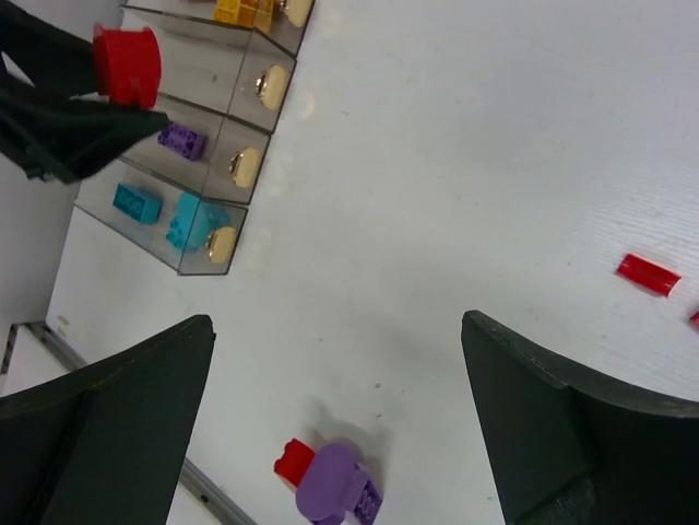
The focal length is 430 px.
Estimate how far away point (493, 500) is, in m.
0.34
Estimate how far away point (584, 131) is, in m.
0.31
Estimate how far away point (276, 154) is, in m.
0.45
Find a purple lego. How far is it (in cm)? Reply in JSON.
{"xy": [176, 137], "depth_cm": 48.8}
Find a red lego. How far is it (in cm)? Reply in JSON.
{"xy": [292, 465], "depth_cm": 36.7}
